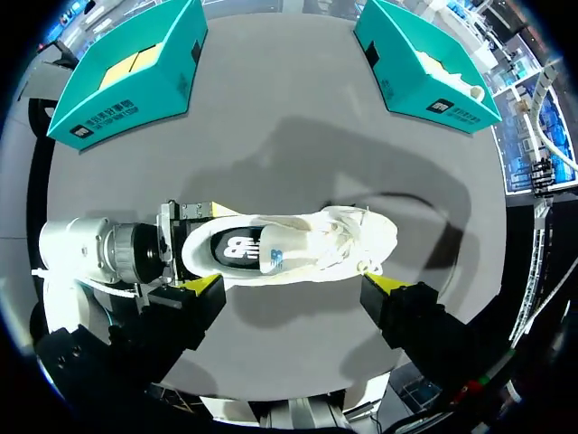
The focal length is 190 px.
<question>Turned a quarter turn clockwise, would the dark insole at pixel (x=236, y=244) sit above the white sneaker at pixel (x=338, y=243) in the picture? Answer in JSON.</question>
<answer>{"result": "yes"}</answer>
<question>Measuring horizontal pixel position from the image's left edge, is the dark insole at pixel (x=236, y=244) nearer to that edge than the white sneaker at pixel (x=338, y=243)? Answer in JSON.</question>
<answer>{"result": "yes"}</answer>
